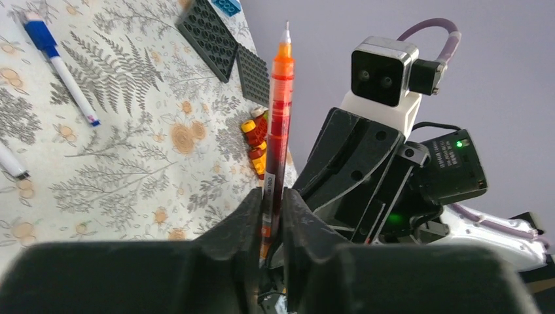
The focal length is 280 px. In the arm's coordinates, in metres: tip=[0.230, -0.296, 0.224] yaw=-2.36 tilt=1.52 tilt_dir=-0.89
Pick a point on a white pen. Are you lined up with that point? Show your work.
White pen: at (10, 163)
Going straight down, the gripper lands at: (55, 249)
Offset right in the image ≈ -0.059 m
Offset up in the image ≈ 0.051 m
Image right, in the arm's axes = (cos(yaw), sin(yaw)) = (cos(-2.36), sin(-2.36)) = (-0.710, -0.704)
Image up, in the arm's axes = (-sin(yaw), cos(yaw)) = (0.704, -0.710)
Move = offset right × image right + offset up × image up = -0.059 × (-0.710, -0.704) + 0.051 × (0.704, -0.710) = (0.078, 0.005) m
New position = tip + move = (0.230, -0.296) + (0.078, 0.005) = (0.308, -0.291) m
Distance to move = √(0.078² + 0.005²) = 0.078 m
Lined up (within 0.02 m)? 0.078 ≥ 0.02, so no
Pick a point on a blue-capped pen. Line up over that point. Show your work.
Blue-capped pen: at (35, 25)
Going straight down, the gripper lands at: (55, 249)
Offset right in the image ≈ -0.098 m
Offset up in the image ≈ 0.176 m
Image right, in the arm's axes = (cos(yaw), sin(yaw)) = (cos(-2.36), sin(-2.36)) = (-0.710, -0.704)
Image up, in the arm's axes = (-sin(yaw), cos(yaw)) = (0.704, -0.710)
Move = offset right × image right + offset up × image up = -0.098 × (-0.710, -0.704) + 0.176 × (0.704, -0.710) = (0.193, -0.056) m
New position = tip + move = (0.230, -0.296) + (0.193, -0.056) = (0.423, -0.352) m
Distance to move = √(0.193² + (-0.056)²) = 0.201 m
Lined up to begin with (within 0.02 m)? 0.201 ≥ 0.02, so no
